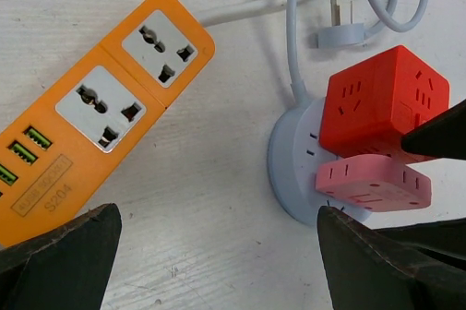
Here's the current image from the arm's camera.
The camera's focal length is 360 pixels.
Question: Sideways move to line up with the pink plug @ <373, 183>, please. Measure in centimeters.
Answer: 9.0 centimeters right

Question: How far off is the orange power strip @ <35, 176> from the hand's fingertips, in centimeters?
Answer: 8.8 centimeters

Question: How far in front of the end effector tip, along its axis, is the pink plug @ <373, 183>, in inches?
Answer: 2.0 inches

